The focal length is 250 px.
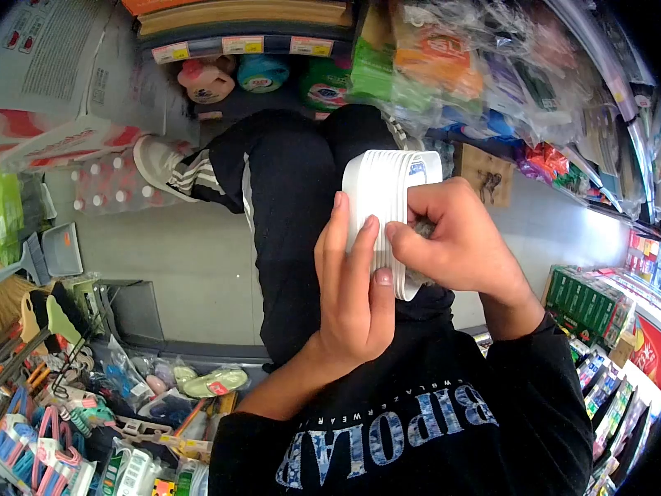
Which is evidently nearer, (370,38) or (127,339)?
(370,38)

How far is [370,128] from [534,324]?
34.9 cm

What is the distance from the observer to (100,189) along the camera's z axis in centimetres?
47.3

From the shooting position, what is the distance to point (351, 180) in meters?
0.21

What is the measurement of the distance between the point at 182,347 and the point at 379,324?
1.04m

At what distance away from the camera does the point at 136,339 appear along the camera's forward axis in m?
0.86

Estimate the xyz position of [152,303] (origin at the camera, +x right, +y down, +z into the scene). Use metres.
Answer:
(-0.750, 0.234, 0.865)

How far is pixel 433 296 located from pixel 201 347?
38.16 inches

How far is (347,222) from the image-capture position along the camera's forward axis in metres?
0.21

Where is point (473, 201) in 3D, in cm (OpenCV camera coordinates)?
(10.9, -3.5, 16.8)

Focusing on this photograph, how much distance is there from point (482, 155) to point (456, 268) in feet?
2.85

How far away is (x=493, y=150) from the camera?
2.637ft

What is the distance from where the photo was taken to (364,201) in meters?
0.21

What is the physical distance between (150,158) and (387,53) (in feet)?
1.80

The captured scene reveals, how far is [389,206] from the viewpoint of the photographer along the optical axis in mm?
214

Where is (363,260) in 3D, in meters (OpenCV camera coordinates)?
(0.027, 0.010, 0.201)

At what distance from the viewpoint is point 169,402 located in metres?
0.68

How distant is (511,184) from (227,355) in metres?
1.40

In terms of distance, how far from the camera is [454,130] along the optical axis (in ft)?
2.65
